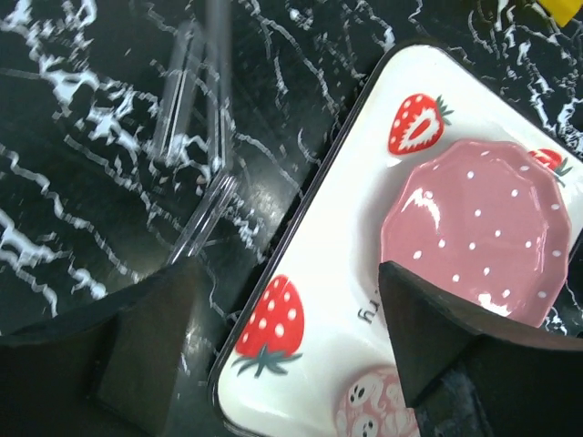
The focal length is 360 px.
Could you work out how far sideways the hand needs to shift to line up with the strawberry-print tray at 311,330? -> right by 17 millimetres
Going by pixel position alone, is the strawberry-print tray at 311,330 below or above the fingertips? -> below
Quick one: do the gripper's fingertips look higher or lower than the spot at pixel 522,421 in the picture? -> higher
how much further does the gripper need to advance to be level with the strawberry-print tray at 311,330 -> 42 millimetres
